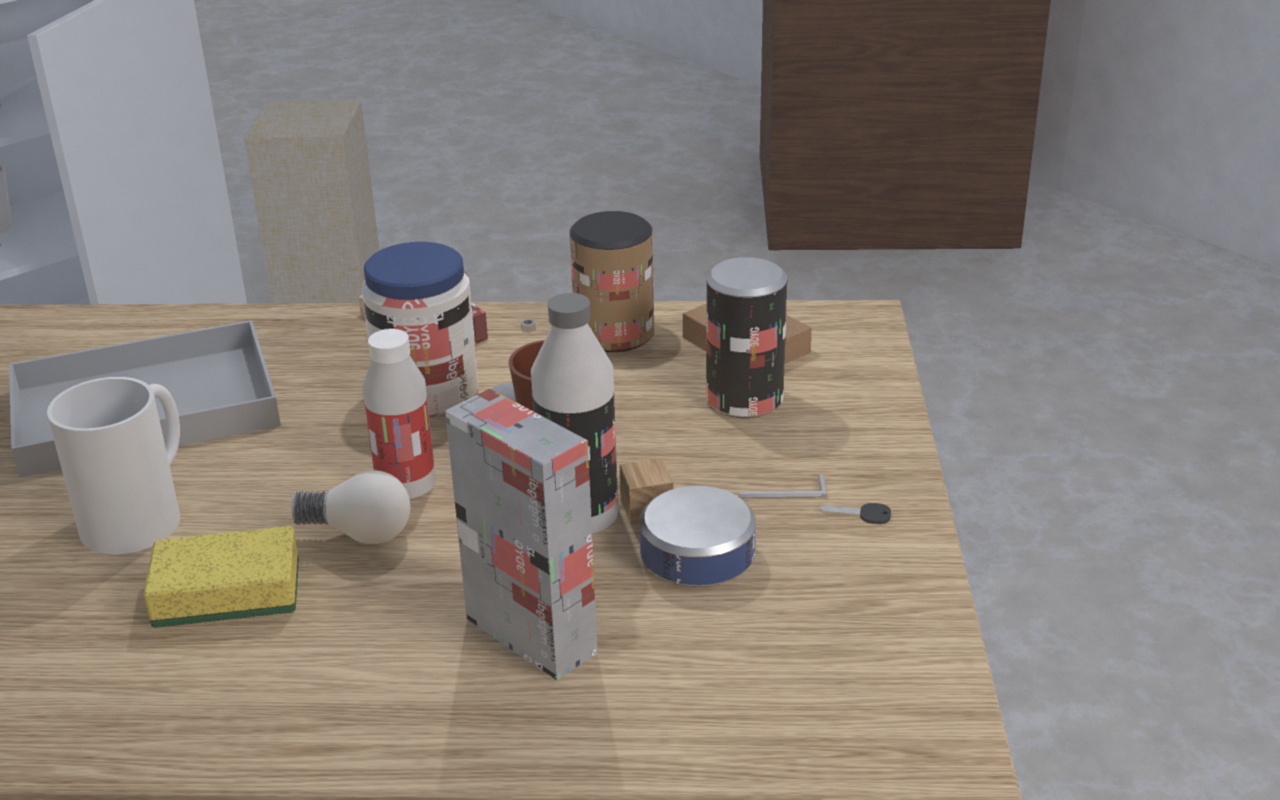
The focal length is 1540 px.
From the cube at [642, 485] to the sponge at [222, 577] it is 0.3 m.
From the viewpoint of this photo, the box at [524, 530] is 1.0 m away.
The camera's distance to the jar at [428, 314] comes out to 1.3 m.
